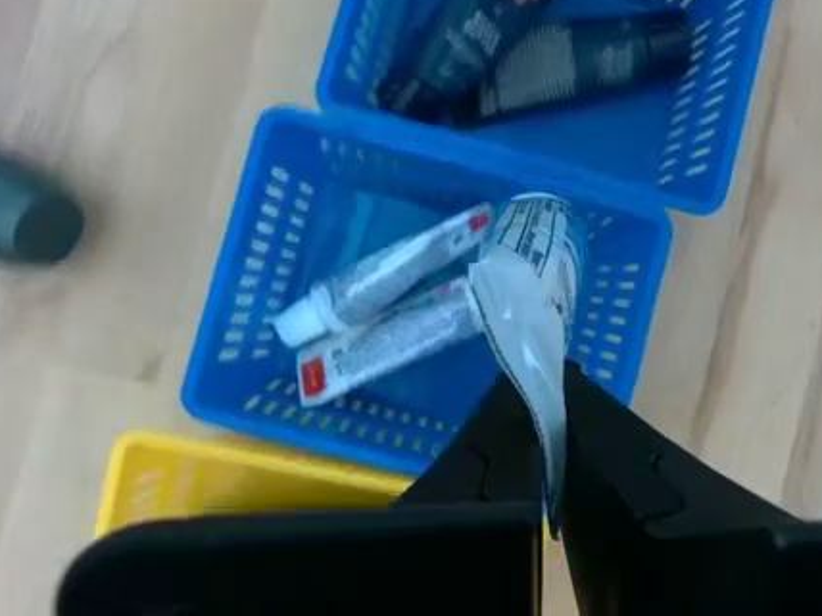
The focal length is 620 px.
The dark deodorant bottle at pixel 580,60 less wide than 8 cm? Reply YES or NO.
YES
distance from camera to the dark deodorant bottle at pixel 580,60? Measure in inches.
10.3
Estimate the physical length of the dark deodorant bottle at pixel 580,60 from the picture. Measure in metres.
0.087
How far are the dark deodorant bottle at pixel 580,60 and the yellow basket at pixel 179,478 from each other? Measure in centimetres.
23.7
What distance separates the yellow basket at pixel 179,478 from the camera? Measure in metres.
0.247
